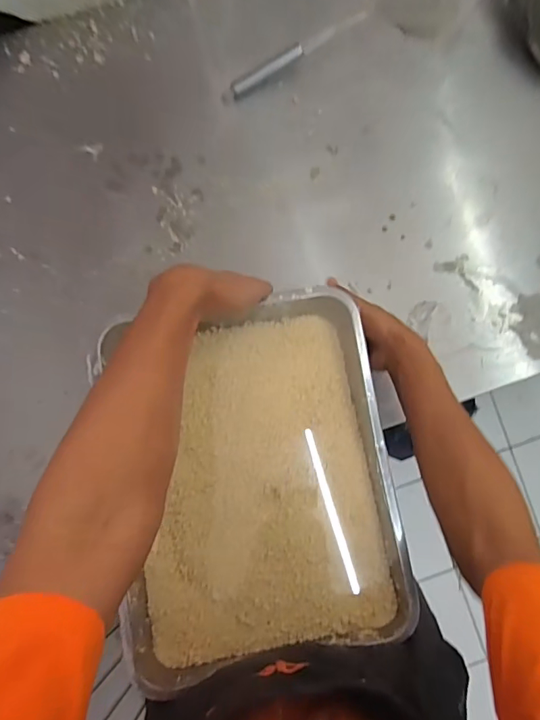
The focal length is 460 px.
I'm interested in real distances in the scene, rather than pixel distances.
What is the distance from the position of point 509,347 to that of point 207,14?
2.111 feet

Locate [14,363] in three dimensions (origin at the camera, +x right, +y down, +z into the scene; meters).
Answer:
(-0.348, 0.012, 0.679)

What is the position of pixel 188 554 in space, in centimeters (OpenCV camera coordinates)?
(-8.5, 20.9, 47.2)

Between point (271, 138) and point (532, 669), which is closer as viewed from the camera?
point (532, 669)

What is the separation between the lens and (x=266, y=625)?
1.447 feet

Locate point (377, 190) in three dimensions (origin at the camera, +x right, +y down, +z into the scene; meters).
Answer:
(0.159, -0.239, 0.685)

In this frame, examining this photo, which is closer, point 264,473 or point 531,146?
point 264,473

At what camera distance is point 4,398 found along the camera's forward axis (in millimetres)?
675

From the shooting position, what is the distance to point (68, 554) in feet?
0.868

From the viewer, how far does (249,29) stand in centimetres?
73.5

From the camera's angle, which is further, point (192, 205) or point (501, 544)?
point (192, 205)

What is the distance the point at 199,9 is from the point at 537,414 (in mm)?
1379

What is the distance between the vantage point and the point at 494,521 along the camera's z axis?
0.365 meters

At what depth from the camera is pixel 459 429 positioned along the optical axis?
1.395ft

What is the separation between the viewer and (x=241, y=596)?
1.483ft

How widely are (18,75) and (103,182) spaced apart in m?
0.189

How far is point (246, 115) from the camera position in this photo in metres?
0.720

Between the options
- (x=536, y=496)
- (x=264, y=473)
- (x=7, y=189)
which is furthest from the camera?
(x=536, y=496)

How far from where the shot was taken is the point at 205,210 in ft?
2.294

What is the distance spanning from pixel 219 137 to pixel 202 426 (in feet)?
1.441

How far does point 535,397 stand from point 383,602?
125.5cm

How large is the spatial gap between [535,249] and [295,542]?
540 millimetres

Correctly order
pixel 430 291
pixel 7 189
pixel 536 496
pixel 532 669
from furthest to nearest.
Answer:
pixel 536 496 > pixel 7 189 > pixel 430 291 > pixel 532 669
